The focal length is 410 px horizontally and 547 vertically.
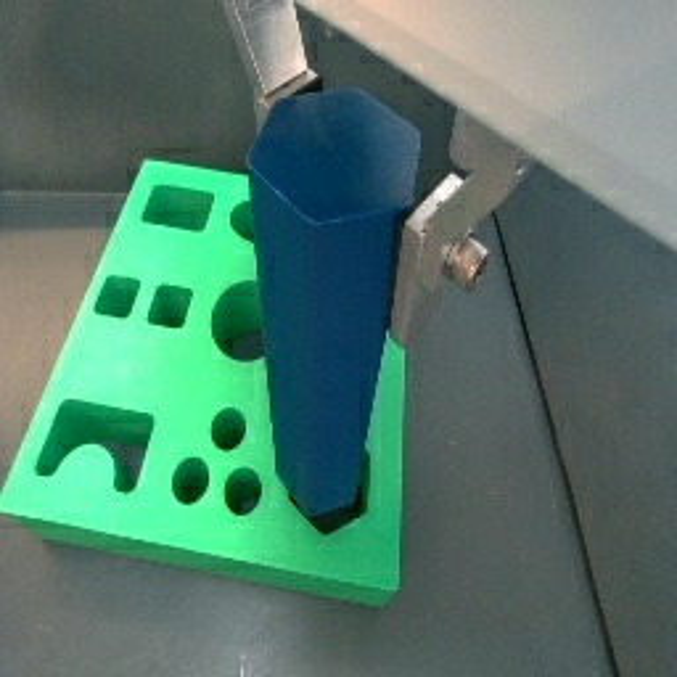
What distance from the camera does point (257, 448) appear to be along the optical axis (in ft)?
0.835

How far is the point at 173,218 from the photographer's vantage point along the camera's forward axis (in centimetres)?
36.6

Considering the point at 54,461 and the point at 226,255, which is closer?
the point at 54,461

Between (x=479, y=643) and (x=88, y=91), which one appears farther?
(x=88, y=91)

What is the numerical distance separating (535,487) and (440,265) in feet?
0.827

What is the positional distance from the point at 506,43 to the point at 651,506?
292mm

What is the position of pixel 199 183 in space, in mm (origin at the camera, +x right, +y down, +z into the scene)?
(-111, -98, 347)

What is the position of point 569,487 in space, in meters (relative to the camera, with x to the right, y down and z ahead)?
(0.179, 0.084, 0.306)

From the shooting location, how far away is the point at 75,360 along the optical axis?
10.68 inches

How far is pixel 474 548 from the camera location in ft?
0.939

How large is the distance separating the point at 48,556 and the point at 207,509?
12.1cm

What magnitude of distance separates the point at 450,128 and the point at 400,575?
0.297 meters

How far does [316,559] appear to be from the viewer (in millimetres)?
230

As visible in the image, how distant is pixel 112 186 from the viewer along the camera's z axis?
1.317 feet

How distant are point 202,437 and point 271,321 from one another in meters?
0.133

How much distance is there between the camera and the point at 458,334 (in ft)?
1.184

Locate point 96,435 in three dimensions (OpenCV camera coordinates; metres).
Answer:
(-0.164, 0.051, 0.287)

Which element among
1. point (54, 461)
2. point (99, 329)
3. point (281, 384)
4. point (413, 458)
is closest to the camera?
point (281, 384)

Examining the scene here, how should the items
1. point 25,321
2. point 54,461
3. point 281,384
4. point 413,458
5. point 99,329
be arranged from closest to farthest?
point 281,384, point 54,461, point 99,329, point 413,458, point 25,321

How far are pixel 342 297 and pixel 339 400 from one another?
0.152ft

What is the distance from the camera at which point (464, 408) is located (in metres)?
0.331

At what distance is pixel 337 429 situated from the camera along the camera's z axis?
175mm

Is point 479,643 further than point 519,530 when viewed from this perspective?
No
